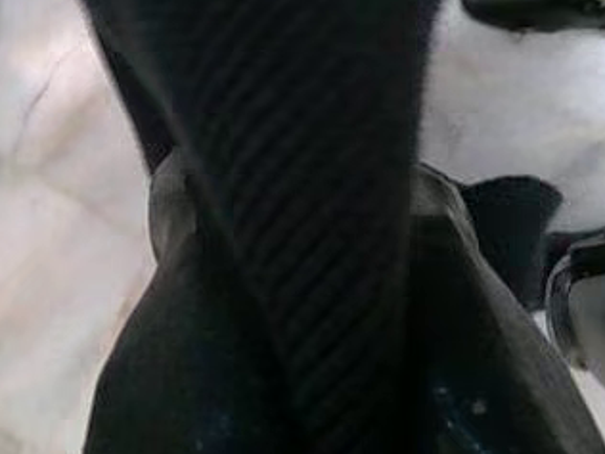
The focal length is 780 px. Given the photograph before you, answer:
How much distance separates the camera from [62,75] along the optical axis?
2.780ft

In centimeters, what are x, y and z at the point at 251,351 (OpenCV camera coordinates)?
(-0.4, 0.9, 6.0)

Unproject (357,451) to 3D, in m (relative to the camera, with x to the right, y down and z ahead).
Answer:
(0.004, 0.016, 0.060)

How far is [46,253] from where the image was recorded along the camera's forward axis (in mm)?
856

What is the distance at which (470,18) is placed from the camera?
29.82 inches

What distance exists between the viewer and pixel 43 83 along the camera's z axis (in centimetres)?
85.1

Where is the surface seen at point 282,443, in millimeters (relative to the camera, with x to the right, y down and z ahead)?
(-2, 15, 57)

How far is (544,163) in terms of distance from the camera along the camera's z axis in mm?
750

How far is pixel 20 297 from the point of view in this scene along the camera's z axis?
0.86 meters

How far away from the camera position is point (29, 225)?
85.8 centimetres

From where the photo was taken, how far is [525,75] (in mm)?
751

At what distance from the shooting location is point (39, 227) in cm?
85.7
